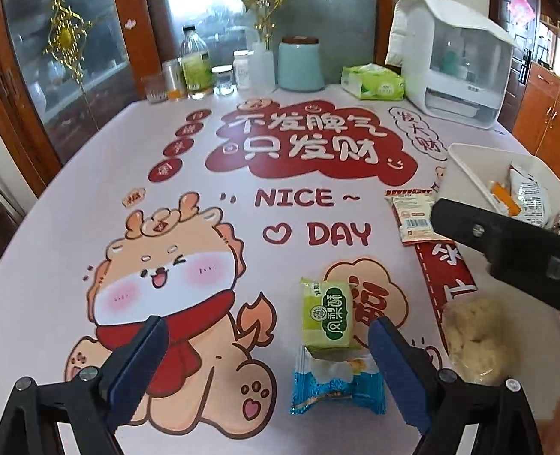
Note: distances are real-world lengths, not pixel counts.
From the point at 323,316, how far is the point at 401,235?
0.136m

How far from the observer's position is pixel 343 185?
1.083ft

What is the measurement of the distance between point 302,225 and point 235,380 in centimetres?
17.1

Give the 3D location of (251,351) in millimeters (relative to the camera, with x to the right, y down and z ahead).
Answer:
(-23, 99, 194)

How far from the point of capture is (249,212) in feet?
0.986

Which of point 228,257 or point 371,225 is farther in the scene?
point 371,225

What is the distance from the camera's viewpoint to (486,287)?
20.1 cm

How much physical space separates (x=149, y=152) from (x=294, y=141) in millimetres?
256

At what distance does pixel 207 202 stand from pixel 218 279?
0.115 meters

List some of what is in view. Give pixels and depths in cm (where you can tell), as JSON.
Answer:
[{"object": "teal canister", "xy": [300, 64], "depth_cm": 52.3}, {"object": "green packet", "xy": [327, 315], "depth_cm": 19.6}, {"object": "blue packet", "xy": [338, 386], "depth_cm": 14.5}, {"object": "white appliance", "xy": [456, 60]}, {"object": "bottle", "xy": [195, 64], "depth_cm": 52.9}, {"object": "table", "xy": [190, 450], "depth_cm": 13.5}]

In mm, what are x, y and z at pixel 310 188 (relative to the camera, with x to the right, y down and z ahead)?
(38, -49, 326)

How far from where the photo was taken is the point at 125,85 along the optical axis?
153.8 centimetres

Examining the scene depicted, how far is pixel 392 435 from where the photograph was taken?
13.9cm

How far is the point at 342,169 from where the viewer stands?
353mm

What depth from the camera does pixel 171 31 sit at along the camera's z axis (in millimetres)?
533

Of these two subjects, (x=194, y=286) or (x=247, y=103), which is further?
(x=247, y=103)

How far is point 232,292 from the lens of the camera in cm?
23.2

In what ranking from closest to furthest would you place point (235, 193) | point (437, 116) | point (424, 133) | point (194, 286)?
point (194, 286) → point (235, 193) → point (424, 133) → point (437, 116)
